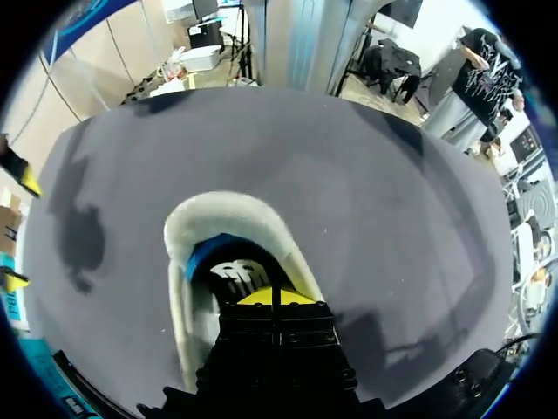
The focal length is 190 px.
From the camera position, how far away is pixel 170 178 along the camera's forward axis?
0.194 metres

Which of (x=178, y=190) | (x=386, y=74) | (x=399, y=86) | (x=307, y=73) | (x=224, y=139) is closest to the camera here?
(x=178, y=190)

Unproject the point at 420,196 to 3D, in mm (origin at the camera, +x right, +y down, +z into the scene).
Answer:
(204, -24, 203)

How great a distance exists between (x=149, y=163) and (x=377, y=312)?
332 millimetres

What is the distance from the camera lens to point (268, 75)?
51.9 cm

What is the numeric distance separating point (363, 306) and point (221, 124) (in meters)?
0.281

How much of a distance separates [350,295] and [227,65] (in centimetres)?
235.7

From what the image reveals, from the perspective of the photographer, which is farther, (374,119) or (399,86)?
(399,86)

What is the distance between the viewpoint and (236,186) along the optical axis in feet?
0.635

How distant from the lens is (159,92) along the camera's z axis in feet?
3.644

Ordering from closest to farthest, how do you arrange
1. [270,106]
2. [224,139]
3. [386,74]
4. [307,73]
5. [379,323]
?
[379,323] < [224,139] < [270,106] < [307,73] < [386,74]

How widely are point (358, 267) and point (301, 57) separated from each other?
55.2cm

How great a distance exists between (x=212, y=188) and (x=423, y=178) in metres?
0.298

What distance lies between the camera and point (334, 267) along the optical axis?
170 mm

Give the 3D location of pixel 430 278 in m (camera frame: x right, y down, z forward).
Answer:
(0.198, 0.083, 0.166)

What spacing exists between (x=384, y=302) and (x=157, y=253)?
25.0 cm

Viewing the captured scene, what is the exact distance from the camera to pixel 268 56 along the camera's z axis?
0.438 meters

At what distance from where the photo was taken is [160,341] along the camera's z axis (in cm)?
13.2

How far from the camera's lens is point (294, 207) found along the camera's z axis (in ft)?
0.619

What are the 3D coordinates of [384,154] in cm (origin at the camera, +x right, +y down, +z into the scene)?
(15.2, -8.5, 22.1)

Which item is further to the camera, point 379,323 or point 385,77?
point 385,77

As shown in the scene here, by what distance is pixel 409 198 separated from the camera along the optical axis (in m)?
0.201
